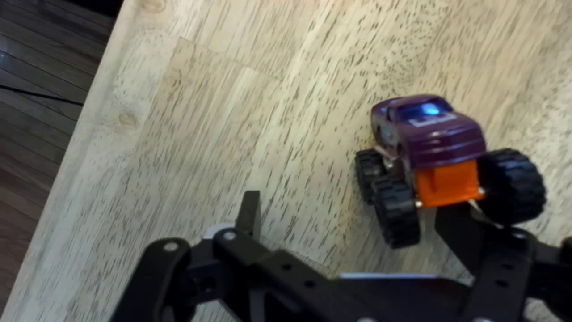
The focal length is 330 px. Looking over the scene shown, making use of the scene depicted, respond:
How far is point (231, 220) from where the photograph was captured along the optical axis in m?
0.183

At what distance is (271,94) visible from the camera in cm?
17.8

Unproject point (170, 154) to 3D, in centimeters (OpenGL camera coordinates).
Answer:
(-6.6, 0.5, -18.5)

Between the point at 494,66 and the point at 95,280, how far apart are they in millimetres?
248

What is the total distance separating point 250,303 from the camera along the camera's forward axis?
0.098m

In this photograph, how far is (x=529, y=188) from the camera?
110 mm

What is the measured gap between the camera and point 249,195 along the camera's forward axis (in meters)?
0.148

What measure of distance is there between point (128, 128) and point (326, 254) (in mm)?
132

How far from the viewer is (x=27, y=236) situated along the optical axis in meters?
1.230

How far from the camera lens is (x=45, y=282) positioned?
198mm

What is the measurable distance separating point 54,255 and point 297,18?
0.648 feet

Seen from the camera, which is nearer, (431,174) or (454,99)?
(431,174)

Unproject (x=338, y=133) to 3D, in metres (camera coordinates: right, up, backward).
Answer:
(0.026, 0.016, -0.174)

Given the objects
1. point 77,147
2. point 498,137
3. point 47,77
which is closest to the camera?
point 498,137

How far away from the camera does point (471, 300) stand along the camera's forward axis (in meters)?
0.076

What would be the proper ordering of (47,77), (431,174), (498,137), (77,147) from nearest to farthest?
(431,174), (498,137), (77,147), (47,77)

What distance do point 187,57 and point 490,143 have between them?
167mm

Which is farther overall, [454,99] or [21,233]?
[21,233]

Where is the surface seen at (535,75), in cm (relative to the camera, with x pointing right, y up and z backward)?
(12.2, 4.4, -16.2)

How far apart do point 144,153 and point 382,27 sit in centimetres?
14.7

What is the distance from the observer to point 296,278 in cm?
8.6

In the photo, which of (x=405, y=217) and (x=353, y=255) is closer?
(x=405, y=217)

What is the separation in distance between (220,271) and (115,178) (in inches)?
4.43
